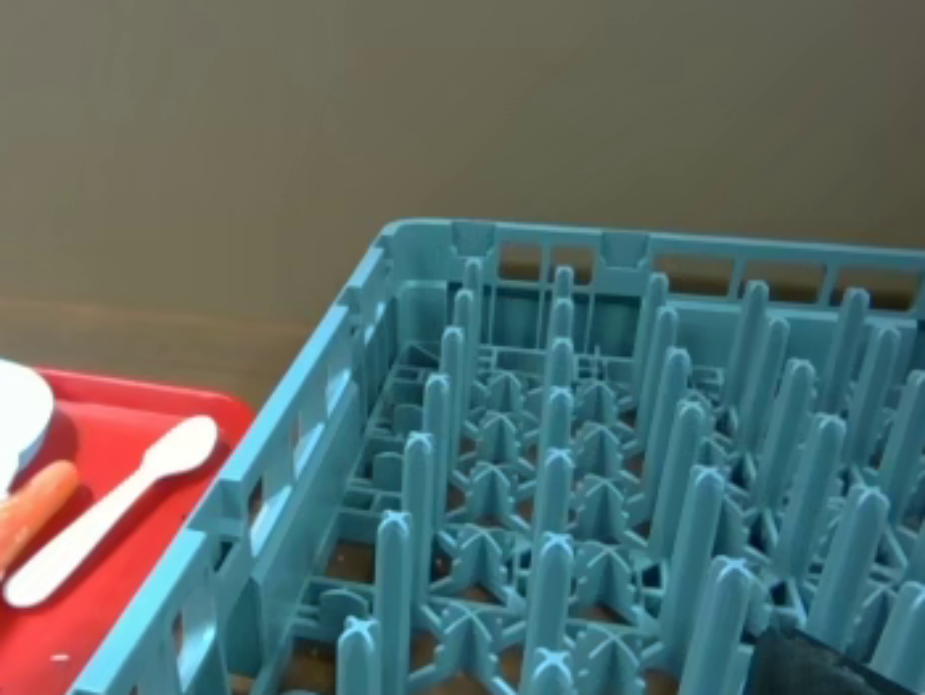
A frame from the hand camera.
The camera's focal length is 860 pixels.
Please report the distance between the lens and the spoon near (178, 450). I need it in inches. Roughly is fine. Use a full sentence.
The range from the camera to the spoon is 19 inches.
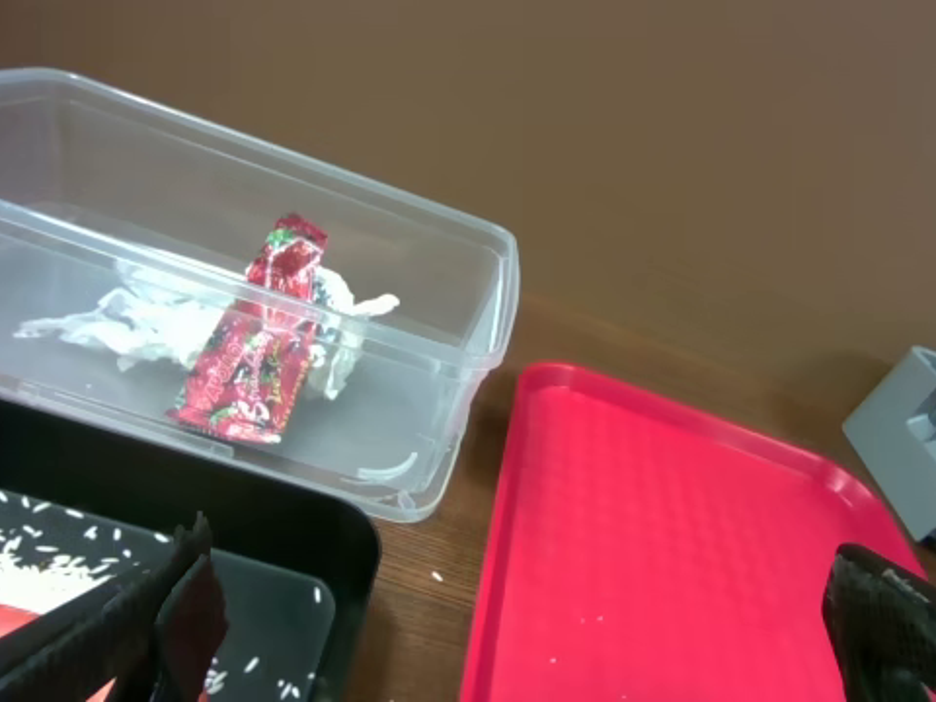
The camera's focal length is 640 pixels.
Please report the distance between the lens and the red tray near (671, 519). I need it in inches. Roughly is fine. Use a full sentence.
The range from the camera to the red tray is 16 inches.
